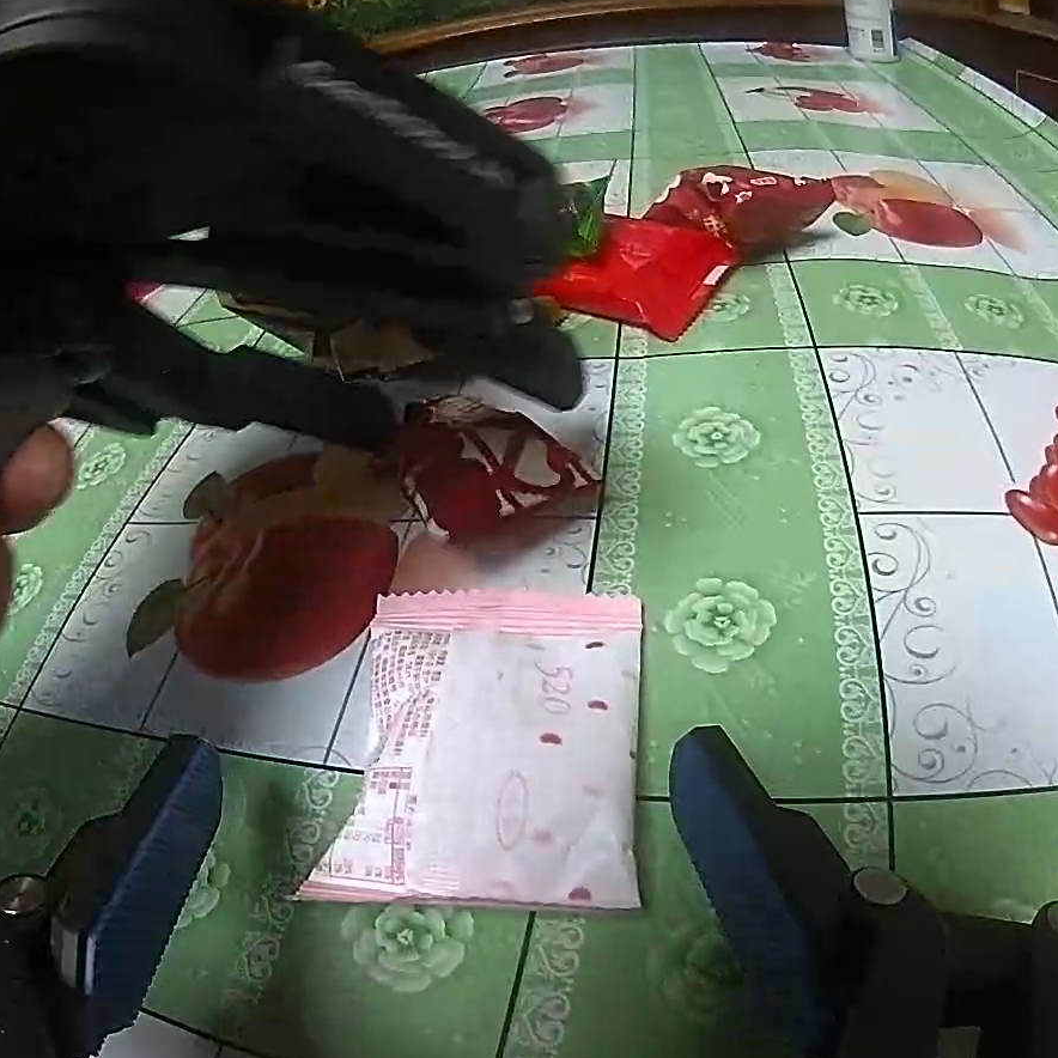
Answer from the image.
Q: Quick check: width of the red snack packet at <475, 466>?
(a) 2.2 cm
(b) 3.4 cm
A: b
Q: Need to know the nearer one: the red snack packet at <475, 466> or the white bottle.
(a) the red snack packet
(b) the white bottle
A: a
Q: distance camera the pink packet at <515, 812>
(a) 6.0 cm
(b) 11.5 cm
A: b
